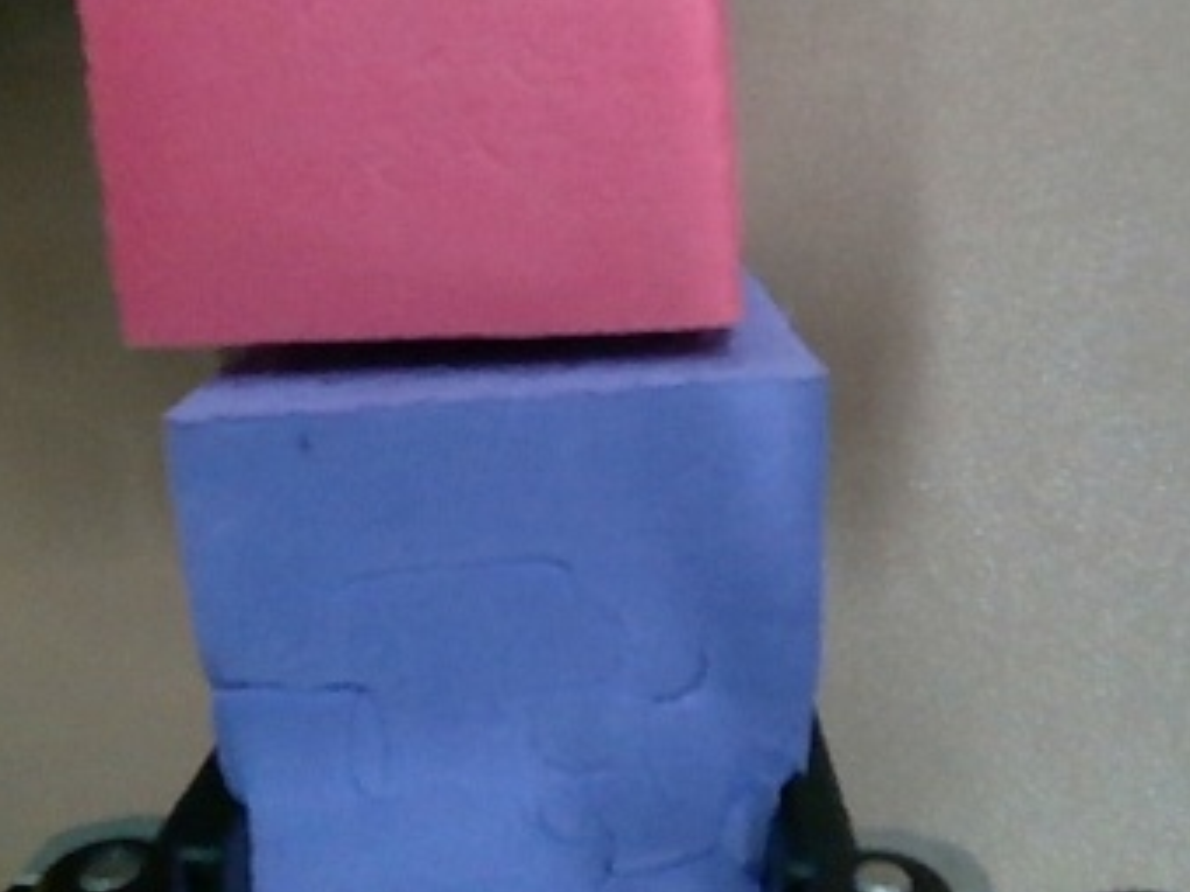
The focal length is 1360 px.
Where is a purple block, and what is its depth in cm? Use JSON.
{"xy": [509, 592], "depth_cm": 12.4}
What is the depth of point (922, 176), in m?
0.17
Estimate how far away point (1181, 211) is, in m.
0.17
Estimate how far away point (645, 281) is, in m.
0.12
